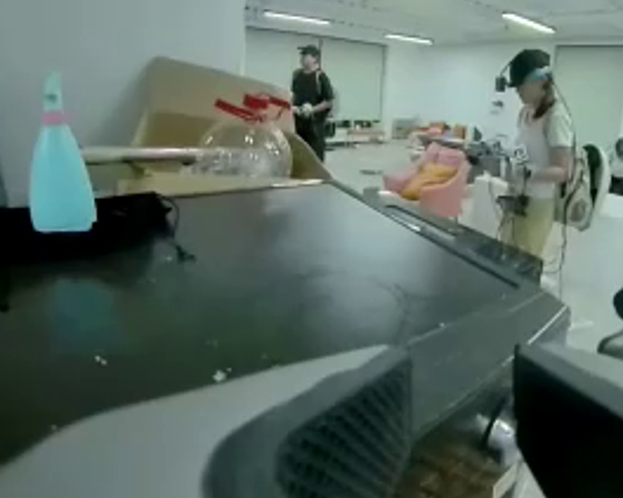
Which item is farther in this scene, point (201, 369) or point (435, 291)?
point (435, 291)

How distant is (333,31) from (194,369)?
19.856ft

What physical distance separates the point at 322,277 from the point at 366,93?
5.635 metres

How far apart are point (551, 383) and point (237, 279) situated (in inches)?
12.48

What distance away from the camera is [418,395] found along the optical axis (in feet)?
0.704

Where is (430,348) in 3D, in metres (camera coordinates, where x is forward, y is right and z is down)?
(0.253, 0.082, 0.075)

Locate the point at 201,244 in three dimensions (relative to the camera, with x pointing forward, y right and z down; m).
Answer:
(0.451, -0.129, -0.004)

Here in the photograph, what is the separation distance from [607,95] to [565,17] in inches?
53.09

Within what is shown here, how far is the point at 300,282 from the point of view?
0.362 meters

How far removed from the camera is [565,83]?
12.799ft

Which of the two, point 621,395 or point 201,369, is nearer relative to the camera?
point 621,395

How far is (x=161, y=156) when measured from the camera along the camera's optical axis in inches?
35.13

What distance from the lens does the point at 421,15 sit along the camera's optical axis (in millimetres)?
4433

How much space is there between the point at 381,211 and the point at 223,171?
20.69 inches

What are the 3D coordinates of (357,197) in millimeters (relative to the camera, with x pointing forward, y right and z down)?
(604, 74, -86)

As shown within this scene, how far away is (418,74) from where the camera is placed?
16.228 ft

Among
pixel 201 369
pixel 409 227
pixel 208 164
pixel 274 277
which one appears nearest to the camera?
pixel 201 369

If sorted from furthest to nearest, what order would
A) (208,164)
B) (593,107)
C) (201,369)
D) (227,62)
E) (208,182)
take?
(593,107) → (227,62) → (208,164) → (208,182) → (201,369)

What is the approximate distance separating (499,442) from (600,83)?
5647 millimetres

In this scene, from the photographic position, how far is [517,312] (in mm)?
274

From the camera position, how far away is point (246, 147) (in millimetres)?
906

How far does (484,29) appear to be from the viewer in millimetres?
4051

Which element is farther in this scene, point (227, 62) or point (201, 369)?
point (227, 62)
